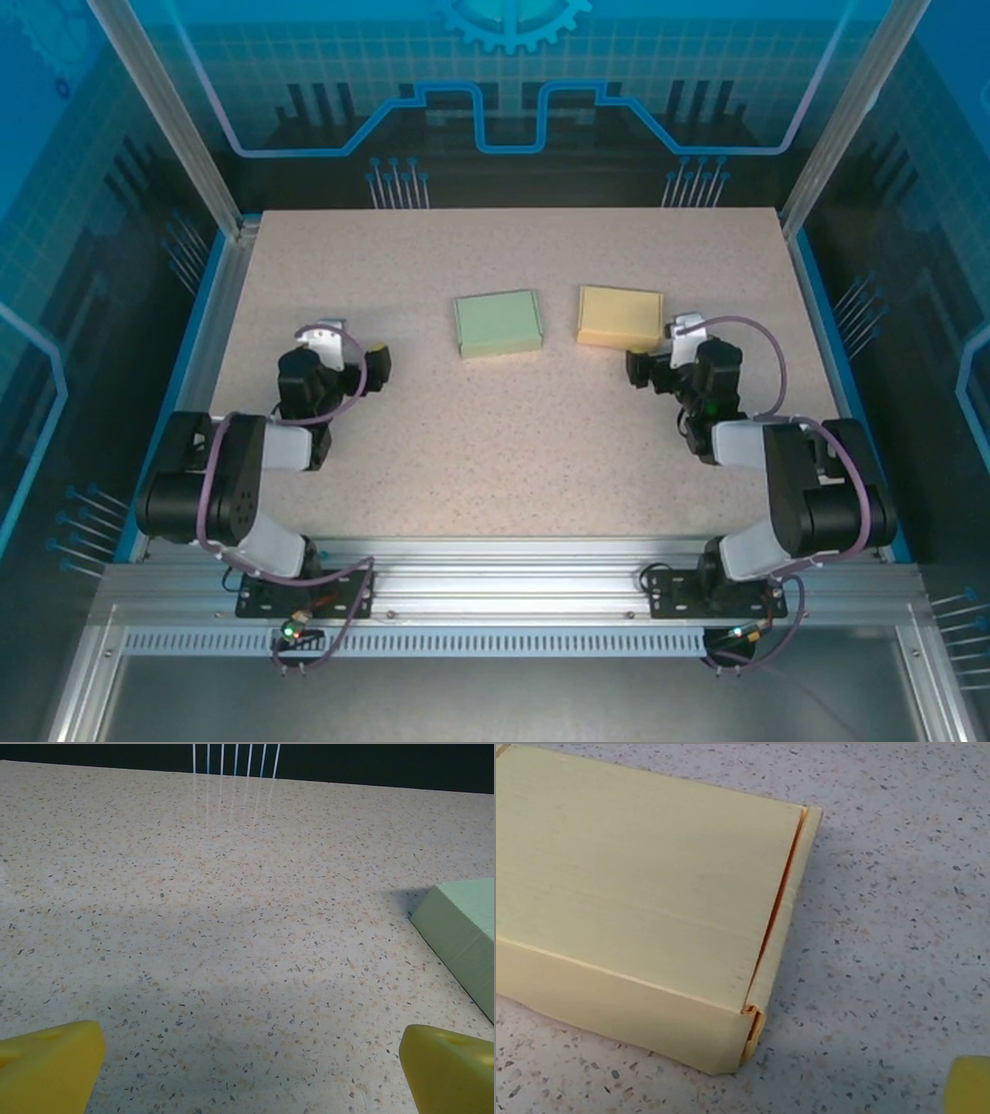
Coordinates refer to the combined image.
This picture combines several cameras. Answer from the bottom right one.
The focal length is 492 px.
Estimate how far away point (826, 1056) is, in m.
0.18
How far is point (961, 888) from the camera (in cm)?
23.2
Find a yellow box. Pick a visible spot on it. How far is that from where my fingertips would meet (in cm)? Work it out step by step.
Where the fingertips would meet: at (700, 1081), depth: about 9.3 cm
Yellow box: at (590, 883), depth: about 17.3 cm
Forward = object depth - fingertip depth = 17.3 - 9.3 = 8.0 cm
Right of the fingertips: about -3.7 cm
Down from the fingertips: about -4.1 cm
Straight-line distance = sqrt(forward^2 + right^2 + down^2) = sqrt(8.0^2 + (-3.7)^2 + (-4.1)^2) = 9.7 cm
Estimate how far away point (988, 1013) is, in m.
0.19
